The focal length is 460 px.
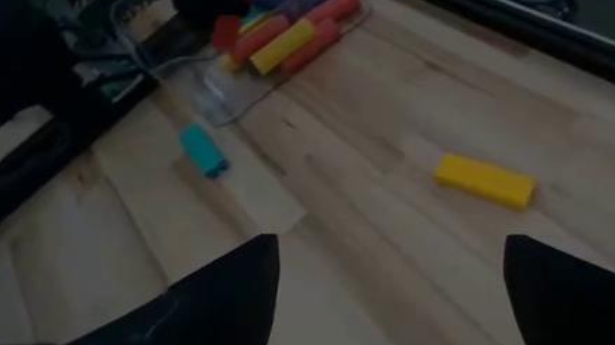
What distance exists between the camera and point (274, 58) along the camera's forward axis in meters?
0.500

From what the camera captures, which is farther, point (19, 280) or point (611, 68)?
point (19, 280)

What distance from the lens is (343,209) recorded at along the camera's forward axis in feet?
1.313

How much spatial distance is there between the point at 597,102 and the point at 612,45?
0.050 metres

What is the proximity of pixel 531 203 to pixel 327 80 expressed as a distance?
246 mm

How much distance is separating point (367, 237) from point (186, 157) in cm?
23.8

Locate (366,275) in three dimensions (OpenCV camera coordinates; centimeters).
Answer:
(4.7, 8.1, 36.0)

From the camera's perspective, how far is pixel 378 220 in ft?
1.247

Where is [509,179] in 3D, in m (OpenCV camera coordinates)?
(0.154, 0.005, 0.337)

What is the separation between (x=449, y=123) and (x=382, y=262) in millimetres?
140

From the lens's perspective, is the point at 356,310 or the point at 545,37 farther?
the point at 545,37

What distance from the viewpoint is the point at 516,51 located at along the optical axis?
414 millimetres

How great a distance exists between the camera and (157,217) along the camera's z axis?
486 mm

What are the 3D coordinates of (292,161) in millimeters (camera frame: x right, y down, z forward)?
(-13, -11, 452)

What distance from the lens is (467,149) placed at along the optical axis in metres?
0.380

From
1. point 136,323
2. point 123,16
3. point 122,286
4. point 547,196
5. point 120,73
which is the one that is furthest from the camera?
point 123,16

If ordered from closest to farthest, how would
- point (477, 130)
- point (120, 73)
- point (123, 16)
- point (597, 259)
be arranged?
point (597, 259) → point (477, 130) → point (120, 73) → point (123, 16)

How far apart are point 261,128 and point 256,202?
0.291ft

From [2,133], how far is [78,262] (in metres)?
0.316

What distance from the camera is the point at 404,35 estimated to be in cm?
48.2

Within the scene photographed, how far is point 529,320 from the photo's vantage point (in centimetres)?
9.1

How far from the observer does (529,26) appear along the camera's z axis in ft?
1.322
